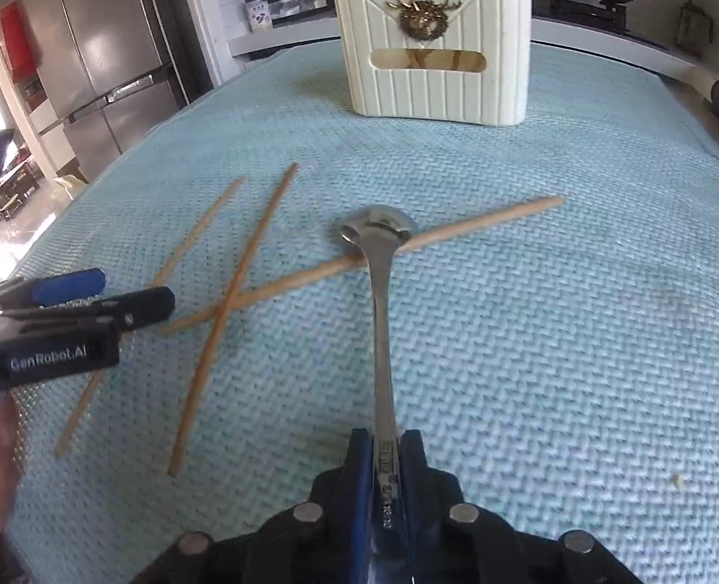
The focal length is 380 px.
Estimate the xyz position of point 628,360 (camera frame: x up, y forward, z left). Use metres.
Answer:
(-0.026, 0.130, -0.116)

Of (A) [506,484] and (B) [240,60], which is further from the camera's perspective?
(B) [240,60]

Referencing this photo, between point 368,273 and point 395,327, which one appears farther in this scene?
point 368,273

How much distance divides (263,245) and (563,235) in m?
0.172

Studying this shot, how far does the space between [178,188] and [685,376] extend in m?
0.384

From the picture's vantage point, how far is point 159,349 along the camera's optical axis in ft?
0.571

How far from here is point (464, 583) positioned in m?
0.057

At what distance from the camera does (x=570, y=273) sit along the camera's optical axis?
0.167 meters

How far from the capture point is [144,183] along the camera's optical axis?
1.107ft

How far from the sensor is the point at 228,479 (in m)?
0.124

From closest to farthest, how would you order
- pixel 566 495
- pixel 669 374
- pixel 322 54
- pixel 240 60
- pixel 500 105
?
pixel 566 495, pixel 669 374, pixel 500 105, pixel 322 54, pixel 240 60

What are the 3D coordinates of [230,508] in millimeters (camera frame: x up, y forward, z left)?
(-78, 116, 50)

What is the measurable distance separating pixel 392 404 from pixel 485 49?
0.890ft

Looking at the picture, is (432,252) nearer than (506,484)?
No

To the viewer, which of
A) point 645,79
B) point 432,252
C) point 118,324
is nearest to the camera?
point 118,324

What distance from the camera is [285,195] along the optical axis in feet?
0.822

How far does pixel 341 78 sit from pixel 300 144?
0.705 feet

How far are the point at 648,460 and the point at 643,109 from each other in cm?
45.2

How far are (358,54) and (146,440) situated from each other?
321mm

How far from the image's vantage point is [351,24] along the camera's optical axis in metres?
0.259

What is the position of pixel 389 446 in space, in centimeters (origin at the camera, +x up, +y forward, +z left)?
(-4.8, 11.0, -0.9)

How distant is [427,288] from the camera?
6.82 inches

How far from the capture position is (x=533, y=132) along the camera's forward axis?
0.916ft
